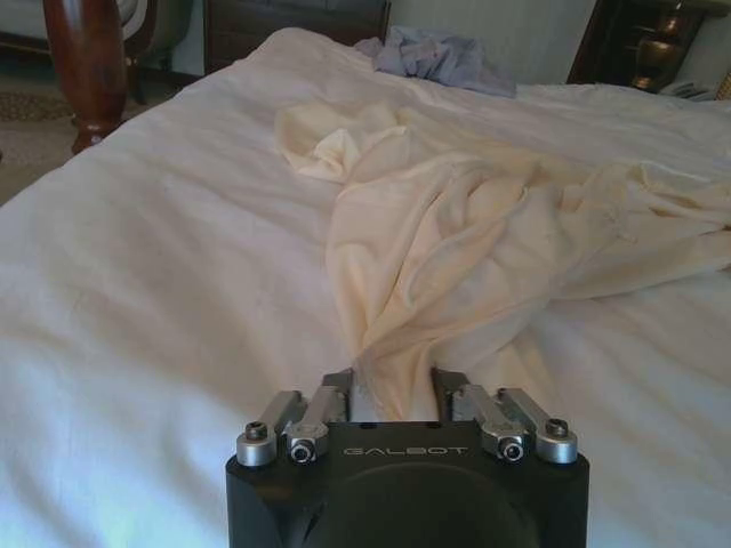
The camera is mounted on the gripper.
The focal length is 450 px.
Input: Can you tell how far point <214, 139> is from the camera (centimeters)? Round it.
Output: 43 centimeters
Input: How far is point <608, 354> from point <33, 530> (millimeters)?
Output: 297 millimeters
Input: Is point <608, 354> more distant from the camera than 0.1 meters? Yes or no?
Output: yes
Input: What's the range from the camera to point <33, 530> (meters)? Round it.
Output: 0.14 meters
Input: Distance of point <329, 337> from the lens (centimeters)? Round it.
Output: 24 centimeters
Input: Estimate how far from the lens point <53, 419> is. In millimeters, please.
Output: 164 millimeters
